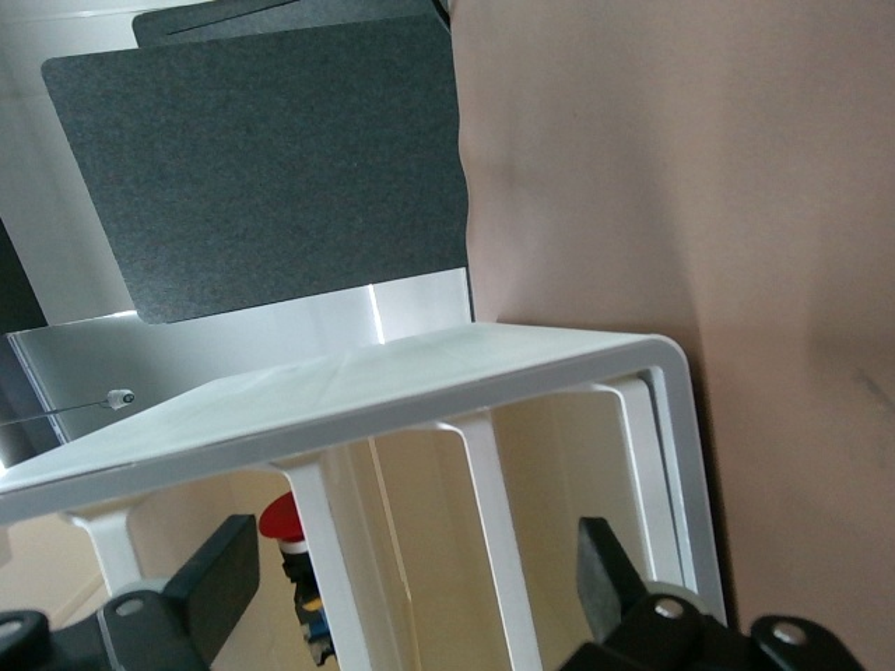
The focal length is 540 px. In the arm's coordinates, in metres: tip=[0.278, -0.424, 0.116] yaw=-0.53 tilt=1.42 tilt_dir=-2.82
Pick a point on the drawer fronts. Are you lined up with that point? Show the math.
Drawer fronts: pixel (561, 488)
Spot straight below the gripper: (776, 452)
Gap right in the picture ~ -0.036 m
Gap up in the picture ~ -0.086 m
Picture right, in the arm's axes = (cos(yaw), sin(yaw)) = (cos(-0.53), sin(-0.53)) = (0.863, -0.506)
Picture up, in the arm's axes = (-sin(yaw), cos(yaw)) = (0.506, 0.863)
Move = gap right * picture right + gap up * picture up = -0.036 * (0.863, -0.506) + (-0.086) * (0.506, 0.863) = (-0.075, -0.056) m
Target = tip + move = (0.278, -0.424) + (-0.075, -0.056) = (0.203, -0.480) m
Distance to move = sqrt((-0.075)**2 + (-0.056)**2) = 0.094 m
Lined up (within 0.02 m)? 0.094 >= 0.02, so no
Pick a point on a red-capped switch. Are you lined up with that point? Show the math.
Red-capped switch: pixel (283, 522)
Spot straight below the gripper: (776, 452)
Gap right in the picture ~ -0.047 m
Gap up in the picture ~ -0.074 m
Picture right, in the arm's axes = (cos(yaw), sin(yaw)) = (cos(-0.53), sin(-0.53)) = (0.863, -0.506)
Picture up, in the arm's axes = (-sin(yaw), cos(yaw)) = (0.506, 0.863)
Move = gap right * picture right + gap up * picture up = -0.047 * (0.863, -0.506) + (-0.074) * (0.506, 0.863) = (-0.078, -0.040) m
Target = tip + move = (0.278, -0.424) + (-0.078, -0.040) = (0.200, -0.464) m
Distance to move = sqrt((-0.078)**2 + (-0.040)**2) = 0.088 m
Lined up (within 0.02 m)? 0.088 >= 0.02, so no
